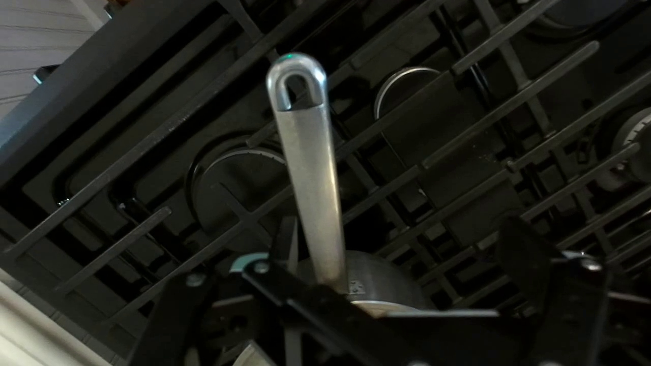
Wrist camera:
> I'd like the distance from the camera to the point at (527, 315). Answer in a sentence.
That's 388 millimeters.
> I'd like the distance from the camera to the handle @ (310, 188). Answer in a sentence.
That's 207 millimeters.
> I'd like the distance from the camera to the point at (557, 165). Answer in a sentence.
That's 332 millimeters.
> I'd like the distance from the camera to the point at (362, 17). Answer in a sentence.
That's 315 millimeters.
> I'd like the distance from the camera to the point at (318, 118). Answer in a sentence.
That's 186 millimeters.
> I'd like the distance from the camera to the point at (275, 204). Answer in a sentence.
That's 321 millimeters.
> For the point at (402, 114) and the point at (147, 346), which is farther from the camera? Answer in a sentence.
The point at (402, 114) lies farther out.
